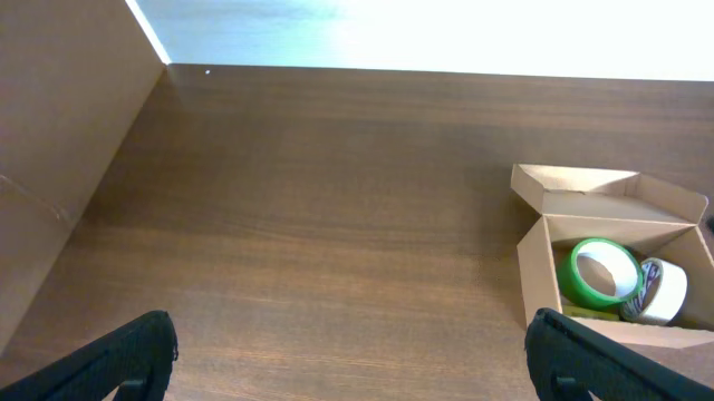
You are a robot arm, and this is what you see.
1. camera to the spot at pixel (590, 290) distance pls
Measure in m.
Close to 0.470 m.
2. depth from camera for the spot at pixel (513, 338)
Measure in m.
0.493 m from the camera.
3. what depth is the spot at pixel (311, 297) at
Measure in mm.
534 mm or so.
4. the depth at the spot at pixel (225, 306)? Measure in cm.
Around 53.2 cm.
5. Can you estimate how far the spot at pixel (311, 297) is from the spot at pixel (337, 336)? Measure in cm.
Around 6.8 cm.
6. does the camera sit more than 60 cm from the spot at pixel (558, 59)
Yes.
